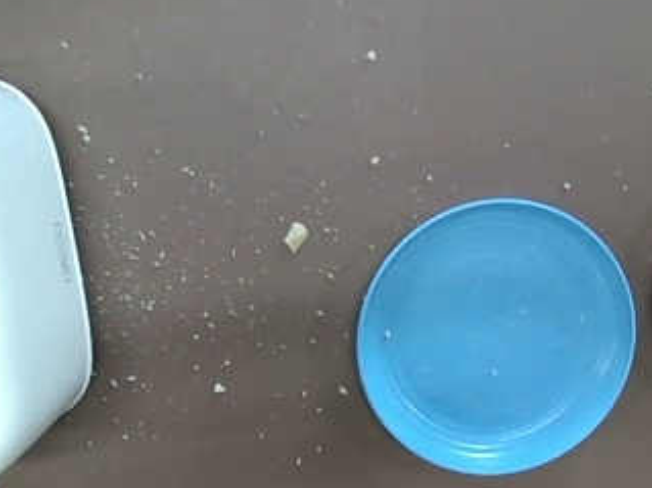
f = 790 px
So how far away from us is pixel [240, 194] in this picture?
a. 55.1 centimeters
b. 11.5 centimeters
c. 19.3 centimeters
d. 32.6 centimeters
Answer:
a. 55.1 centimeters
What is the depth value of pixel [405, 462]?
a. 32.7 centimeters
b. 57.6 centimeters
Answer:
b. 57.6 centimeters
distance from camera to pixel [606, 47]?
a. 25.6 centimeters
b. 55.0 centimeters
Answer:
b. 55.0 centimeters
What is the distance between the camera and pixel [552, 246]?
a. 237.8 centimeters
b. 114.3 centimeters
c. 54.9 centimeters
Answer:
c. 54.9 centimeters
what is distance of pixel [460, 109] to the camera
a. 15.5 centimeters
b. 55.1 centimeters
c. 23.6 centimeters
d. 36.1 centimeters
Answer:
b. 55.1 centimeters
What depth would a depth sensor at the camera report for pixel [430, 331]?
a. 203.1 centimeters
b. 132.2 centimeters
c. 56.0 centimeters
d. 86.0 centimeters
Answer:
c. 56.0 centimeters
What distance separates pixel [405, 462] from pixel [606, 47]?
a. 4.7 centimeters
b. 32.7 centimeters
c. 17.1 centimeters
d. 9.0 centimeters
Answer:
b. 32.7 centimeters
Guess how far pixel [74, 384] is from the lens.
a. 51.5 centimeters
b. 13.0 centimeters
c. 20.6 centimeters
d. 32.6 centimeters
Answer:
a. 51.5 centimeters
